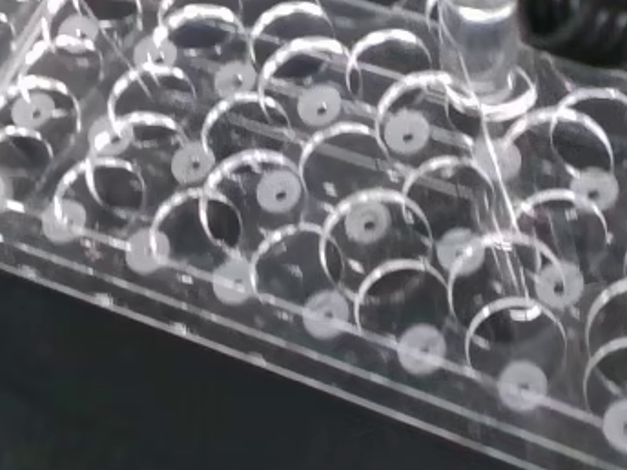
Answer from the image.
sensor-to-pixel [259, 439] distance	25.3 cm.
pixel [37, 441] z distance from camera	26.5 cm.
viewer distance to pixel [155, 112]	28.8 cm.
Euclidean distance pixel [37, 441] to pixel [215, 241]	6.0 cm.
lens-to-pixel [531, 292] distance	24.9 cm.
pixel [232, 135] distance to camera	28.0 cm.
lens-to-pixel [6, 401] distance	27.0 cm.
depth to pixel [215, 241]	27.1 cm.
